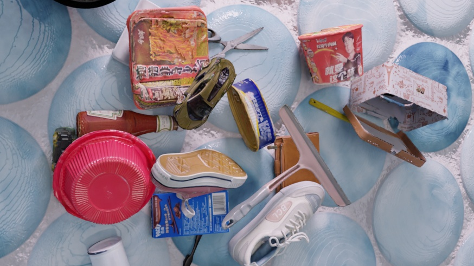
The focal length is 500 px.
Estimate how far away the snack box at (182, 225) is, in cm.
99.3
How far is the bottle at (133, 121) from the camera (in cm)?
95.3
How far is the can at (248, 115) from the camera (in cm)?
102.5
